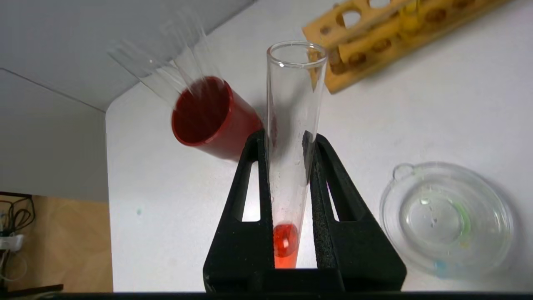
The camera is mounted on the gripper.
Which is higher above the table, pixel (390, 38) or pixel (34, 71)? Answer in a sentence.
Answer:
It's pixel (34, 71).
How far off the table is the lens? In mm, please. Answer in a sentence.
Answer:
The camera is at 301 mm.
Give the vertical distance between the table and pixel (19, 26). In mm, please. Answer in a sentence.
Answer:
It's 178 mm up.
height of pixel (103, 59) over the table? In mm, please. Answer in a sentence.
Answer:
It's 74 mm up.
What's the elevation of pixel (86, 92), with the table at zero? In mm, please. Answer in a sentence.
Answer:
Its height is 43 mm.
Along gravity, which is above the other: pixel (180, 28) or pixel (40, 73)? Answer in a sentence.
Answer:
It's pixel (40, 73).
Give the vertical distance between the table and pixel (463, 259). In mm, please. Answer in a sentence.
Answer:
Its height is 0 mm.
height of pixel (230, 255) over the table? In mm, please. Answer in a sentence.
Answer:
It's 234 mm up.
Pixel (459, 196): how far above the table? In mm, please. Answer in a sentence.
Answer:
It's 0 mm up.
